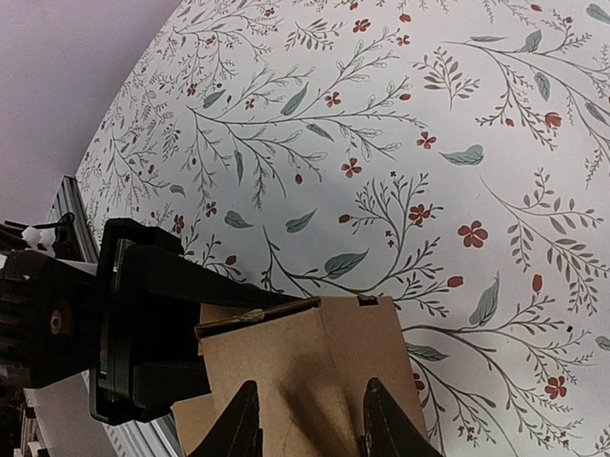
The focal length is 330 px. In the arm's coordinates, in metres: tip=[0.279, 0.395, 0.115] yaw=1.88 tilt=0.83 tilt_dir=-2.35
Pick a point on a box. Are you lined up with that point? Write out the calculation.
Box: at (312, 352)
Spot straight below the gripper: (313, 392)
Gap right in the picture ≈ -0.001 m
Gap up in the picture ≈ 0.014 m
Picture right, in the arm's axes = (cos(yaw), sin(yaw)) = (cos(1.88), sin(1.88)) = (-0.304, 0.953)
Picture up, in the arm's axes = (-sin(yaw), cos(yaw)) = (-0.953, -0.304)
Move = gap right × picture right + gap up × picture up = -0.001 × (-0.304, 0.953) + 0.014 × (-0.953, -0.304) = (-0.013, -0.005) m
Target = tip + move = (0.279, 0.395) + (-0.013, -0.005) = (0.266, 0.390) m
Length of the move = √((-0.013)² + (-0.005)²) = 0.014 m
Lined up (within 0.02 m)? 0.014 < 0.02, so yes
